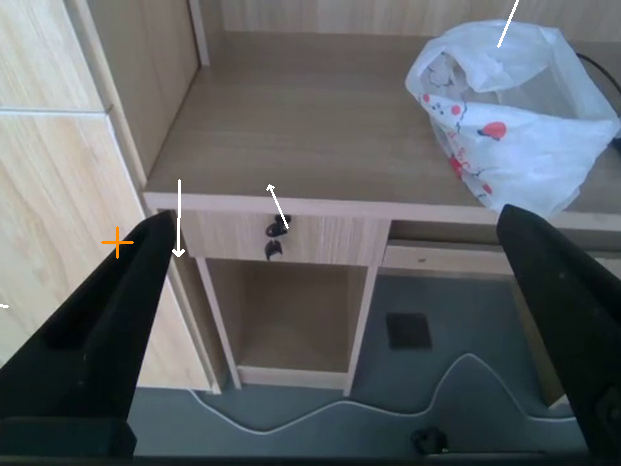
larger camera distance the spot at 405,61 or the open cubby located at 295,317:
open cubby located at 295,317
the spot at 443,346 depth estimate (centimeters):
101.9
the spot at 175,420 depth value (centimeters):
89.9
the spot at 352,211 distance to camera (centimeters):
49.5
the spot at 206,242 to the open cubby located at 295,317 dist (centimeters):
44.1
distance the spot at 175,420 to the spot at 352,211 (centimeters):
67.7
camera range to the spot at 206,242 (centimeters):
55.8
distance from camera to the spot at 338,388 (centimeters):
95.2
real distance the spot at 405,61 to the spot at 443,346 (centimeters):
65.3
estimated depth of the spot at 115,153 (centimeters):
44.5
